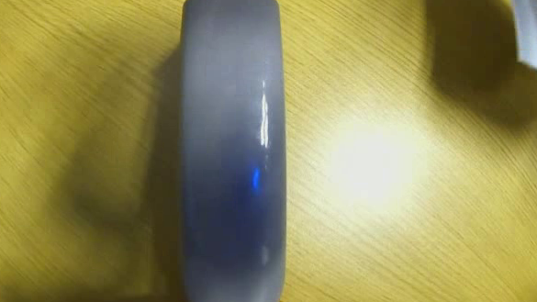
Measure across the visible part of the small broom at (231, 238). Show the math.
True size ≈ 3.3 cm
Edges: (182, 238), (285, 238)
Apparent size = 285 - 182 = 103 px
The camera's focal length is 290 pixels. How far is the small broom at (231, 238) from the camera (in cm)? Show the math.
Depth = focal length × true size / apparent size = 290 × 3.3 / 103 = 9.3 cm
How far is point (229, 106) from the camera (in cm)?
8.5
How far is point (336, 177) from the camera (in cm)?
11.8
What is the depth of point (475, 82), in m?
0.121
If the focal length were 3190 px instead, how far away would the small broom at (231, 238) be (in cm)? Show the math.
Depth = focal length × true size / apparent size = 3190 × 3.3 / 103 = 102.2 cm
